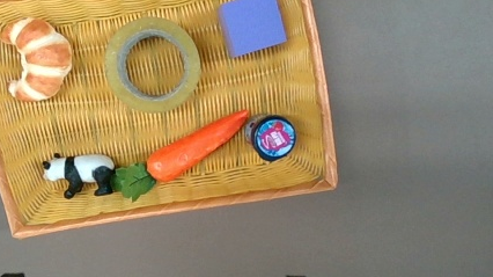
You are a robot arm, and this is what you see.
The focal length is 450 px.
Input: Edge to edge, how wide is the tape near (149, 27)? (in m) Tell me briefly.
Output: Measured across, the tape near (149, 27) comes to 0.109 m.
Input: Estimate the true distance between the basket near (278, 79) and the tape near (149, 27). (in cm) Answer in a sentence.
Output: The segment joining the basket near (278, 79) and the tape near (149, 27) has a length of 17.3 cm.
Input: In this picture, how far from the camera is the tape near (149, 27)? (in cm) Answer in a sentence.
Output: The camera is separated from the tape near (149, 27) by 51.6 cm.
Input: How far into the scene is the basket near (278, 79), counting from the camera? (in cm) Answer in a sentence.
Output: Along the camera's viewing axis, the basket near (278, 79) is 56.2 cm out.
